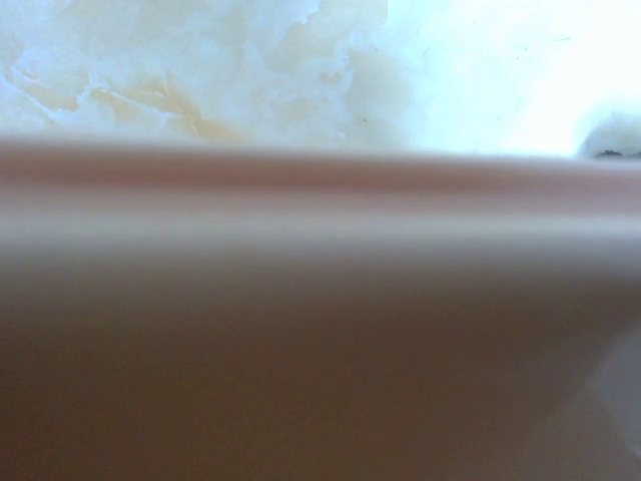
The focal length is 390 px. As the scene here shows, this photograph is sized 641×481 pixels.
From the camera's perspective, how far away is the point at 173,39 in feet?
0.413

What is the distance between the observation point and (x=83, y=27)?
4.67 inches

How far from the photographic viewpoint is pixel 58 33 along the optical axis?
0.385 feet

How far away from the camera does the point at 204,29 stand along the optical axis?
0.127 meters

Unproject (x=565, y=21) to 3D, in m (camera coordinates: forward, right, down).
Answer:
(0.160, 0.099, -0.091)

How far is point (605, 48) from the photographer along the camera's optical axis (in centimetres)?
16.5

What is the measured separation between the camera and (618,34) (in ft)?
0.538

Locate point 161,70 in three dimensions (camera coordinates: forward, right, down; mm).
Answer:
(128, -54, -56)

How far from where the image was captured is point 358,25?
0.139 meters

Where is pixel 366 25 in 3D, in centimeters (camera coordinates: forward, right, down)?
(14.0, 1.5, -7.7)

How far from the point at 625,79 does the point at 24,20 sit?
0.750 feet

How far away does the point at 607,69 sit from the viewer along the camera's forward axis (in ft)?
0.553

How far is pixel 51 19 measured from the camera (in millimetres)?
116
